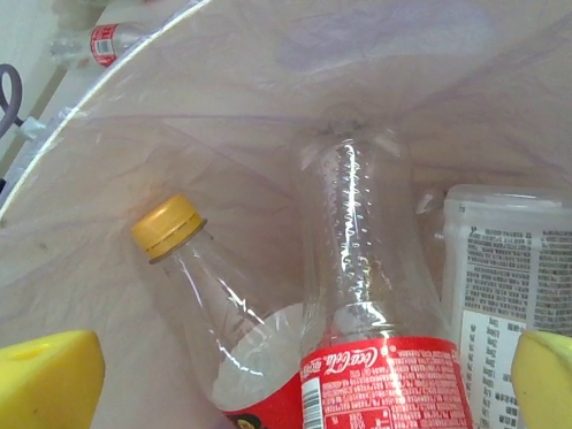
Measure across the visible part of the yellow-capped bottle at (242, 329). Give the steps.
True size ≈ 6.0 cm
Edges: (190, 356), (299, 302)
Apparent size = √((299 - 190)² + (356 - 302)²) = 122 px
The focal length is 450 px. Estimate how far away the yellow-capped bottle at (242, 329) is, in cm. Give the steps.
Distance from the camera = focal length × true size / apparent size = 450 × 6.0 / 122 = 22.1 cm
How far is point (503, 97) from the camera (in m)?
0.175
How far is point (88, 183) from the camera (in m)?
0.185
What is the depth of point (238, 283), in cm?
21.4
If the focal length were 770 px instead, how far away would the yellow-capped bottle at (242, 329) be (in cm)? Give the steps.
Distance from the camera = focal length × true size / apparent size = 770 × 6.0 / 122 = 37.9 cm
